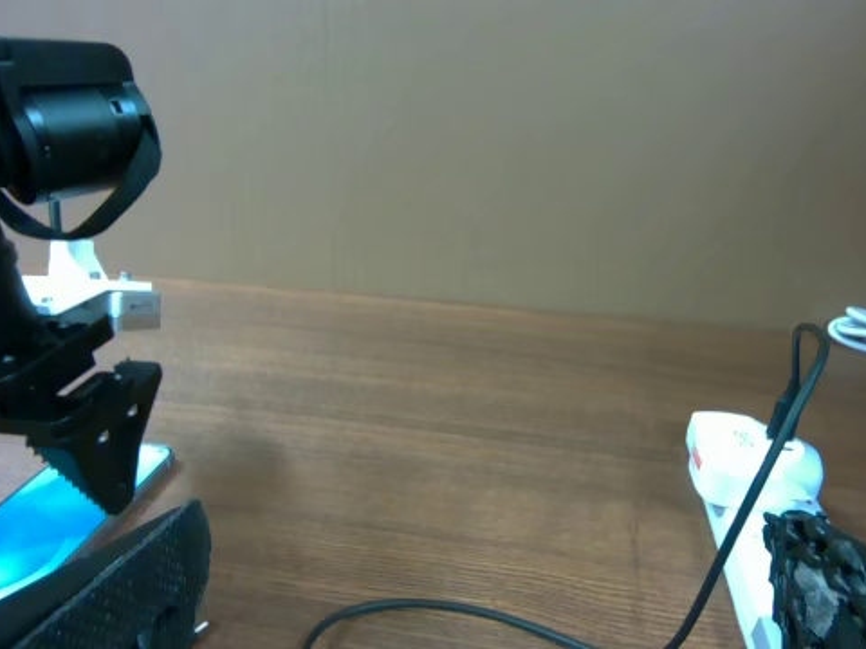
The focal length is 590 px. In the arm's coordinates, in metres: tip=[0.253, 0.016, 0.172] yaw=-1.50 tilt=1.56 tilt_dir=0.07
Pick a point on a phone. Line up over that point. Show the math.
Phone: at (35, 530)
Spot straight below the gripper: below the image
Offset right in the image: about -0.241 m
Offset up in the image: about 0.166 m
Image right, in the arm's axes = (cos(yaw), sin(yaw)) = (cos(-1.50), sin(-1.50)) = (0.071, -0.997)
Image up, in the arm's axes = (-sin(yaw), cos(yaw)) = (0.997, 0.071)
Move = offset right * image right + offset up * image up = -0.241 * (0.071, -0.997) + 0.166 * (0.997, 0.071) = (0.148, 0.252) m
New position = tip + move = (0.253, 0.016) + (0.148, 0.252) = (0.401, 0.268) m
Length of the move = sqrt(0.148^2 + 0.252^2) = 0.292 m
Lined up to begin with (within 0.02 m)? 0.292 >= 0.02, so no
